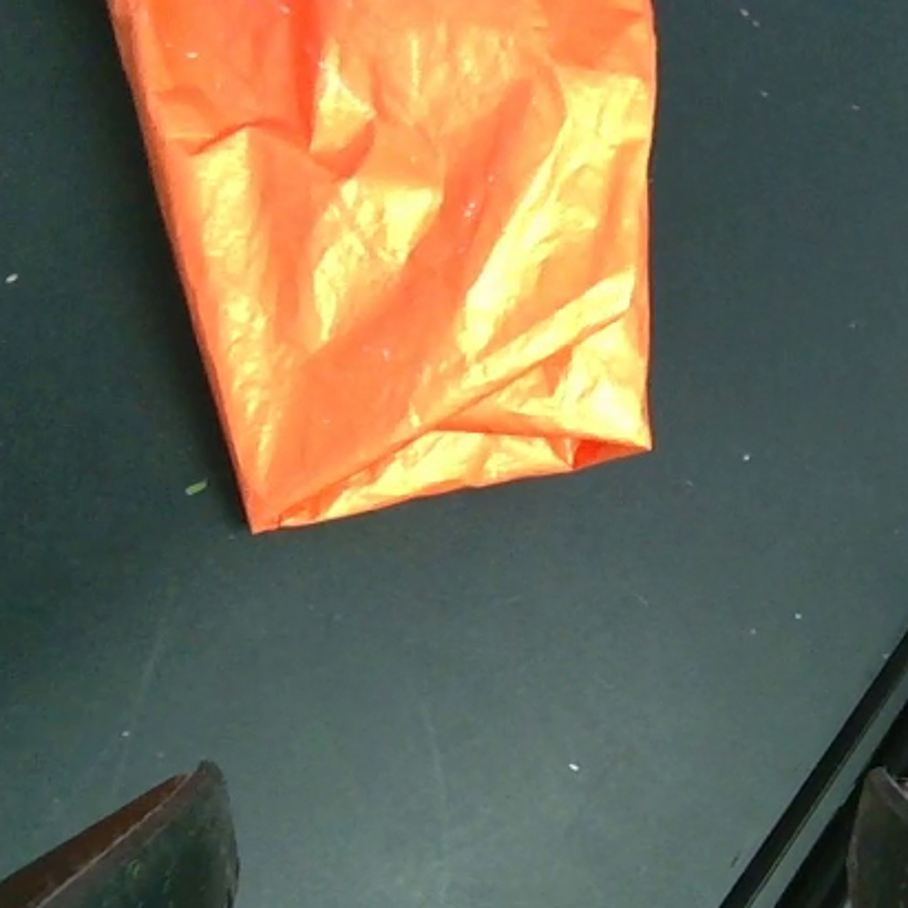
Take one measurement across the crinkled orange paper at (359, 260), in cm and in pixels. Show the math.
True span ≈ 11.8 cm
Edges: (177, 260), (646, 260)
Span in the image = 646 - 177 = 469 px
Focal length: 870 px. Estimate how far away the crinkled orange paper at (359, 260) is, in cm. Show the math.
Depth = focal length × true span / span in the image = 870 × 11.8 / 469 = 21.9 cm
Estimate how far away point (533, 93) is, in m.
0.208
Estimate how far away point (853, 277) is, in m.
0.367
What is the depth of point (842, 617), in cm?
32.5
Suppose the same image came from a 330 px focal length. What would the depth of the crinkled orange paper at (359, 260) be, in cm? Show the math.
Depth = focal length × true span / span in the image = 330 × 11.8 / 469 = 8.3 cm
